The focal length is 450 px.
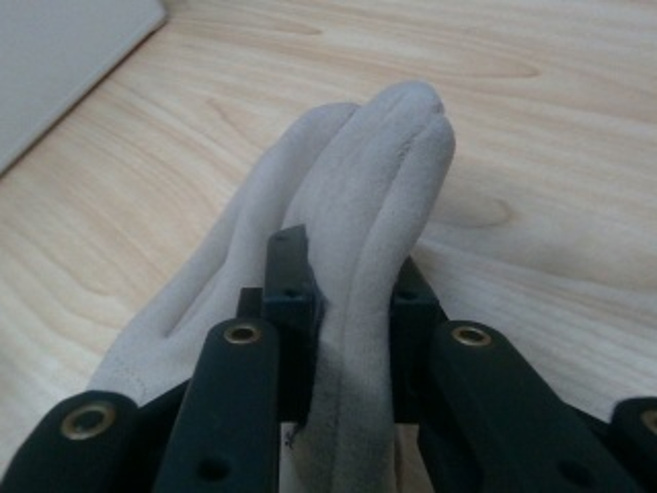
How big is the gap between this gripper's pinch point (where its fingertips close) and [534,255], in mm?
66

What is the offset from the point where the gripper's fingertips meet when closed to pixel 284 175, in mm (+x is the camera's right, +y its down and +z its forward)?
(-10, -25, 5)

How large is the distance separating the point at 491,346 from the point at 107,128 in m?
0.204

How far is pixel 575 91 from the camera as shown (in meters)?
0.165

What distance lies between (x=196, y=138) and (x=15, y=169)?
98mm

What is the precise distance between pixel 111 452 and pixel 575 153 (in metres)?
0.156

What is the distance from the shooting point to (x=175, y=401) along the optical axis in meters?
0.065

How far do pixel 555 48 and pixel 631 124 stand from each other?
4.5 centimetres

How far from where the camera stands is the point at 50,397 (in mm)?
142

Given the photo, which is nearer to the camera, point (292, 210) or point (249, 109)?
point (292, 210)

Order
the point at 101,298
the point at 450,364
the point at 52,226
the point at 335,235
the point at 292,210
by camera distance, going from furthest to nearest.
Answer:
the point at 52,226
the point at 101,298
the point at 292,210
the point at 335,235
the point at 450,364

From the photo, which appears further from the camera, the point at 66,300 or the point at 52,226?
the point at 52,226

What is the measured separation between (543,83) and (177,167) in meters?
0.146

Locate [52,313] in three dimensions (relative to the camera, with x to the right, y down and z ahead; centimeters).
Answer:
(-10.4, 2.5, 15.9)

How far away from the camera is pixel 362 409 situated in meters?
0.078

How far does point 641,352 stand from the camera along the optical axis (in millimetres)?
119

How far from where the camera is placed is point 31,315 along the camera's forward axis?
0.160 metres

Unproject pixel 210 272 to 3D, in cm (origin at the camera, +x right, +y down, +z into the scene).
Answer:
(-4.0, 0.9, 14.7)

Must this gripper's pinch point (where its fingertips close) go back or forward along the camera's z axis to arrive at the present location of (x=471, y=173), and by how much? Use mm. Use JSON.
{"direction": "forward", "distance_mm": 43}

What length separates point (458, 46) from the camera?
189 millimetres

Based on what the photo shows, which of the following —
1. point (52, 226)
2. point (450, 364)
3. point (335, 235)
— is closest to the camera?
point (450, 364)

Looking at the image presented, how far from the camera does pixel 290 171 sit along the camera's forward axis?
11.8 cm

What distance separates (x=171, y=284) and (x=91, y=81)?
0.144m

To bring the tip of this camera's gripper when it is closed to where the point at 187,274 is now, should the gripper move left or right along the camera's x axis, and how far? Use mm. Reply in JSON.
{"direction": "left", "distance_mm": 46}

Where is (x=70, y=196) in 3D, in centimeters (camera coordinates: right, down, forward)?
(-11.6, -2.3, 19.0)

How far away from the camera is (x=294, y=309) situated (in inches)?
3.02

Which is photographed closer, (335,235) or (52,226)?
(335,235)
